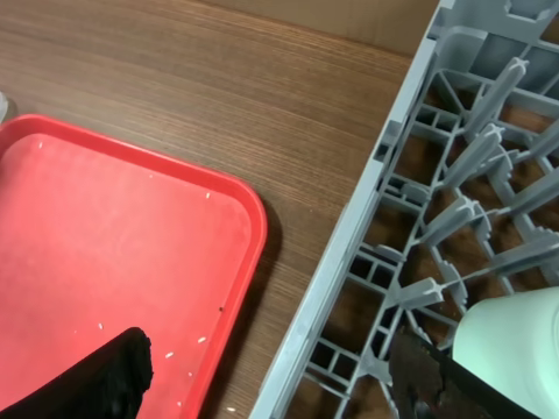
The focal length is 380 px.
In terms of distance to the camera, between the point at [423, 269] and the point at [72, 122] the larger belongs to the point at [72, 122].
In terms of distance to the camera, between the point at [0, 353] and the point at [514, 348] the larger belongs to the point at [0, 353].
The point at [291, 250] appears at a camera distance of 316 millimetres.
